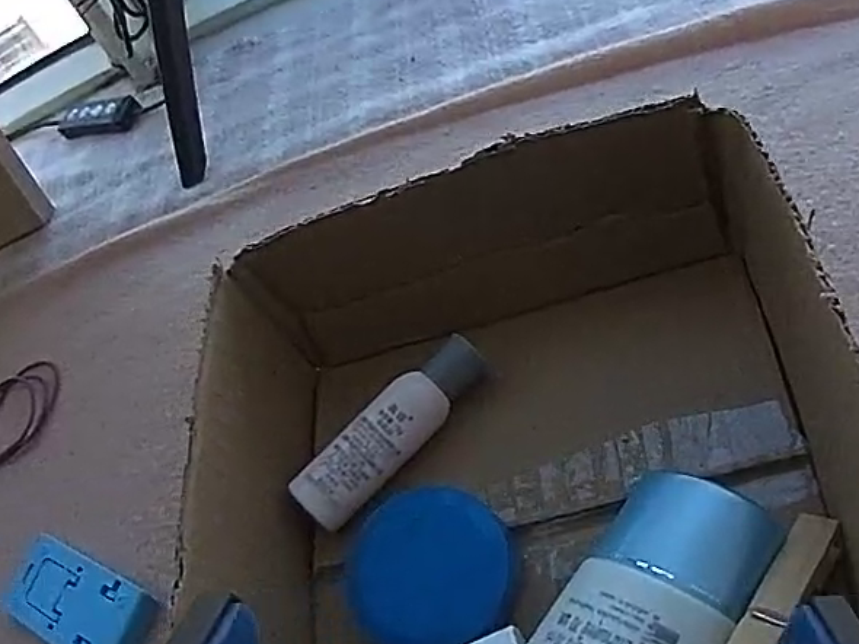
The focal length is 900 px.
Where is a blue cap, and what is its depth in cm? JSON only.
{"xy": [695, 533], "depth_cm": 21.0}
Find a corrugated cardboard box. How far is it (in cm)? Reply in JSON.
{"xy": [645, 297], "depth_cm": 28.8}
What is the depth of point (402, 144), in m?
0.381
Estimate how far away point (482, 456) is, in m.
0.275
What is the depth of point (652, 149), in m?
0.258
